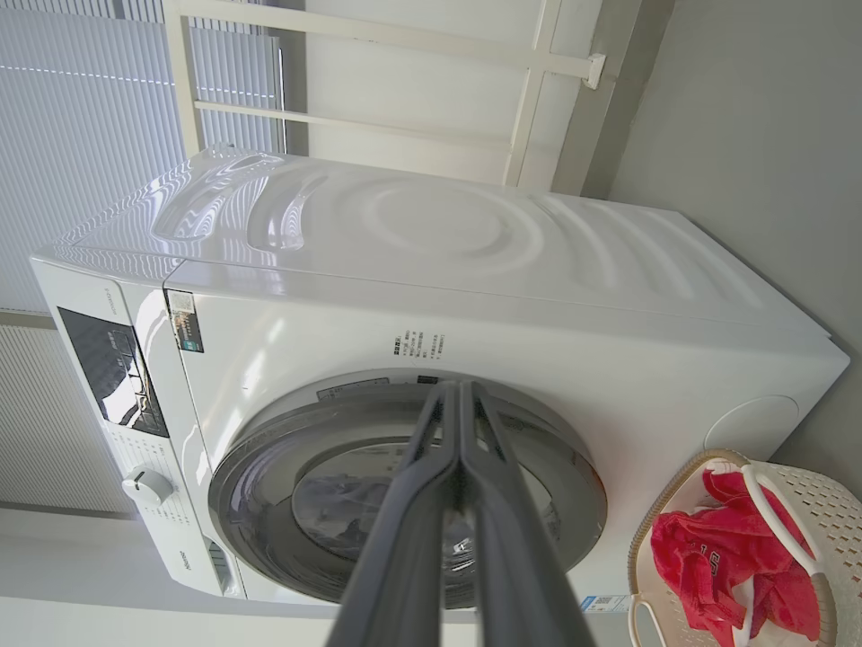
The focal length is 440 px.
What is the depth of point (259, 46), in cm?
116.4
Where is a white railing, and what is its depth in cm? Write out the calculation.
Location: (535, 57)
Endpoints: (176, 92), (539, 92)
Size in pixels = 539 - 176 = 363 px
Physical size ~ 95.8 cm
Distance from the camera = focal length * physical size / size in pixels = 440 * 95.8 / 363 = 116.1 cm
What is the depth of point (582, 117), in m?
1.227
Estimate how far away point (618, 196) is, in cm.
115.1
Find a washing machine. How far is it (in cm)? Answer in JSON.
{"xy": [291, 286], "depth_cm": 44.4}
